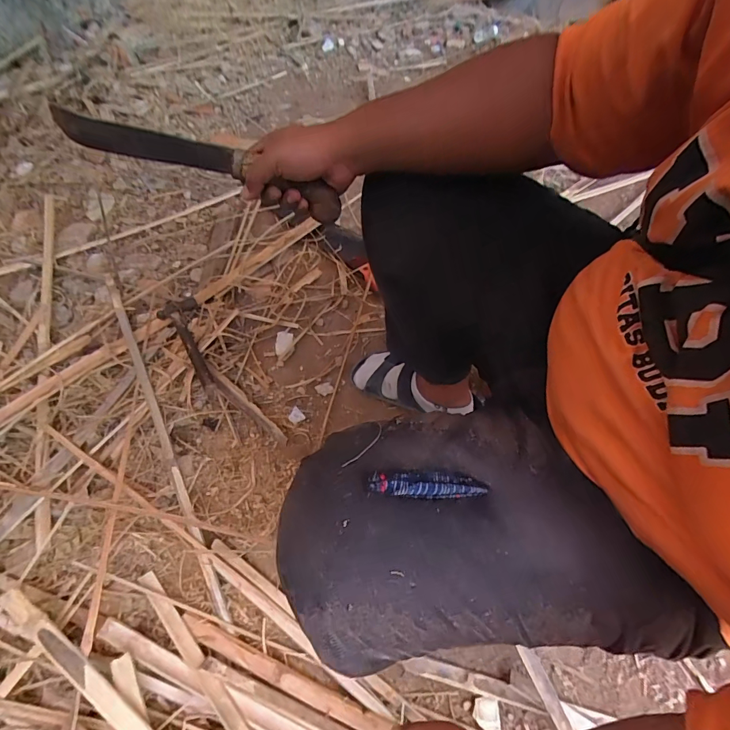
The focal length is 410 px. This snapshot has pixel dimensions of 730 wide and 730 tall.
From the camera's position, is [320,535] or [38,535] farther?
[38,535]

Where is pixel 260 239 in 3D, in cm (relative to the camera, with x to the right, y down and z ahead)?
(-25.1, -30.2, 97.7)

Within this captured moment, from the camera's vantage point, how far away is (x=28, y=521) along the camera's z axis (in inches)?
25.80

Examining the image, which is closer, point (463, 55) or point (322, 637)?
point (322, 637)

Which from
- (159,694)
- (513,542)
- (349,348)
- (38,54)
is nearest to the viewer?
(513,542)

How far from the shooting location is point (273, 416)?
0.78 meters

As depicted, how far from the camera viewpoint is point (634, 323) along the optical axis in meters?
0.28

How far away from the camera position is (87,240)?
37.51 inches

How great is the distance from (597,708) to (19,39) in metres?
2.50

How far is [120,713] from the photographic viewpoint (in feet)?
1.58

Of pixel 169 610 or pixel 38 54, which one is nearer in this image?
pixel 169 610

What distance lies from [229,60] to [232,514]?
1.70 metres

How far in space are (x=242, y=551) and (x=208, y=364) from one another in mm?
344

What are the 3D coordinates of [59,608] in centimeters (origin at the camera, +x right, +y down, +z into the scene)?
(-43.8, 34.9, 58.2)

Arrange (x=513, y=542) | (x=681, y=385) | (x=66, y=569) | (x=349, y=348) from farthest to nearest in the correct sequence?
1. (x=349, y=348)
2. (x=66, y=569)
3. (x=513, y=542)
4. (x=681, y=385)

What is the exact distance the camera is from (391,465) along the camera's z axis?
285 mm

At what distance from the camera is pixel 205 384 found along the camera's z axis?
2.314 feet

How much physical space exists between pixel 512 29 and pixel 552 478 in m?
1.99

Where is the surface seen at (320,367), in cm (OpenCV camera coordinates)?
(-9.0, 0.5, 82.9)

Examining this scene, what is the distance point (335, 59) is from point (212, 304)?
125.4cm

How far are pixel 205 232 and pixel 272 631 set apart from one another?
862 mm

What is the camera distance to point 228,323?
818 millimetres

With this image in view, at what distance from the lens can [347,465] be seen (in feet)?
0.95
